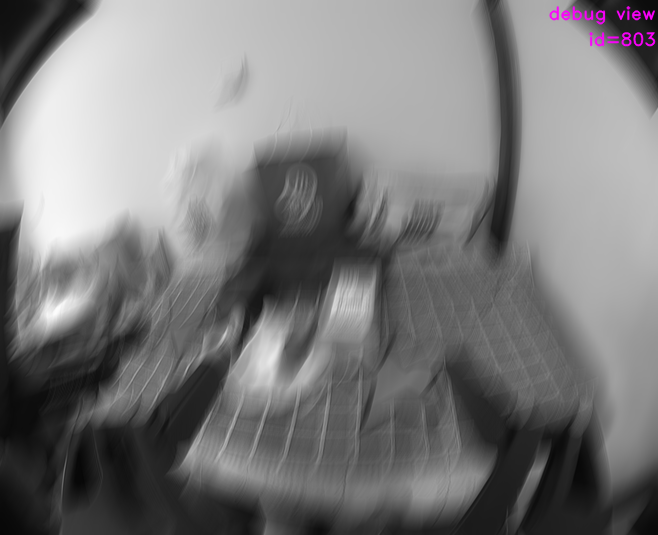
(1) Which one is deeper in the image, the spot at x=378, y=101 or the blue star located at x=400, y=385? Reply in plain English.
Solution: The spot at x=378, y=101 is the more distant one.
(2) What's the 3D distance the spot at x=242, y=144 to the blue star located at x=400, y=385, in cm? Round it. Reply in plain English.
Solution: Around 76 centimeters.
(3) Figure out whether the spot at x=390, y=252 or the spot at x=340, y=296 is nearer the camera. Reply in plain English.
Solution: The spot at x=340, y=296 is the nearer one.
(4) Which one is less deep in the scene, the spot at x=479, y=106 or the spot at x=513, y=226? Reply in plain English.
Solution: Going with the spot at x=479, y=106.
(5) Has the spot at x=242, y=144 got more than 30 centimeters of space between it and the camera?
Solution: yes
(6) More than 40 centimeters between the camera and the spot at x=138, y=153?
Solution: yes
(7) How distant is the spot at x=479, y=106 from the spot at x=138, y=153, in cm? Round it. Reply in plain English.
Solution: The distance is about 120 centimeters.
